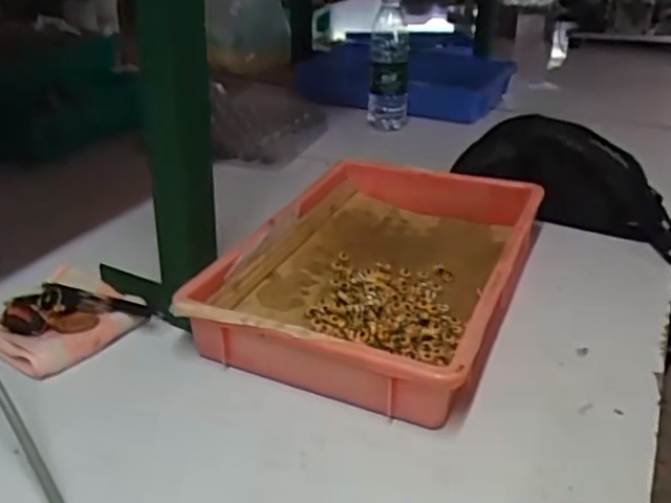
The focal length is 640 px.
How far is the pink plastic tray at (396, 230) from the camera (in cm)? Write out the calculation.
Edges: (174, 295), (474, 391)
Real size ≈ 31.1 cm
Apparent size = sqrt((474 - 174)^2 + (391 - 295)^2) = 315 px
Depth = focal length * real size / apparent size = 640 * 31.1 / 315 = 63.2 cm
